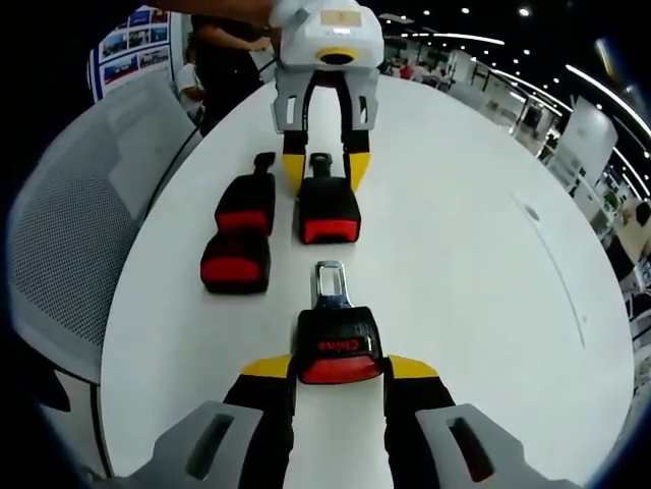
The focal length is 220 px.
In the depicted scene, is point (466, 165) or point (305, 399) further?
point (466, 165)

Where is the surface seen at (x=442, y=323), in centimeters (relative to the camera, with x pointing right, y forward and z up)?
(9.1, 15.3, -5.8)

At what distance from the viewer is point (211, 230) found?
0.632 ft

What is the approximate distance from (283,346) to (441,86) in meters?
5.562

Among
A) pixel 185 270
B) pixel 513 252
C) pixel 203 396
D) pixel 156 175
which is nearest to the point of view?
pixel 203 396

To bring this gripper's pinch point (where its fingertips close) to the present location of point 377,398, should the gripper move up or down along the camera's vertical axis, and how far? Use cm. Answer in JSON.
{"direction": "down", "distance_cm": 3.7}

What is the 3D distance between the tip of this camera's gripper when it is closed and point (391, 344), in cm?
4.3

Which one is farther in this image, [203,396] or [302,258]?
[302,258]

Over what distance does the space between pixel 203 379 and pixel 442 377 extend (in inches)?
6.89

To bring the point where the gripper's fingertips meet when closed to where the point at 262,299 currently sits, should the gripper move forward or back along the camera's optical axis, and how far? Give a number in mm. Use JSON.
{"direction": "forward", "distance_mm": 31}

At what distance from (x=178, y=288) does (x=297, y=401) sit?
135mm

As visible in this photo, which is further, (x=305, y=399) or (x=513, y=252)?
(x=513, y=252)

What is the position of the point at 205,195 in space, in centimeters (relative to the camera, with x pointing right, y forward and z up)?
(-15.3, 22.4, 7.0)

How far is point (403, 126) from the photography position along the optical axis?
402 millimetres

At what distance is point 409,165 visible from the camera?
0.292 metres

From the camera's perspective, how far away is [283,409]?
61 mm

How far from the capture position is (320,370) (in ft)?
0.347

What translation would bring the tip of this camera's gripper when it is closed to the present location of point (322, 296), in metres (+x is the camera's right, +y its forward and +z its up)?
(-0.010, 0.027, 0.030)

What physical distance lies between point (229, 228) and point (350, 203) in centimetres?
10.7

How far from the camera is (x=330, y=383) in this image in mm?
108

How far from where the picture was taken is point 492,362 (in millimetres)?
131

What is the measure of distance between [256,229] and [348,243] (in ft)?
0.267

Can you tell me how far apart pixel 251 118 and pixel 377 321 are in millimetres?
463

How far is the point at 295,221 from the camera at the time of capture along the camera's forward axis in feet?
0.672

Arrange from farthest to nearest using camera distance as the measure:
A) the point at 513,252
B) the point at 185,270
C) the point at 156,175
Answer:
the point at 156,175 > the point at 513,252 > the point at 185,270

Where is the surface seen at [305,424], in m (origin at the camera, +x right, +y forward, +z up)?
(-0.017, 0.106, -0.111)

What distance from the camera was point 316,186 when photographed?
0.647 feet
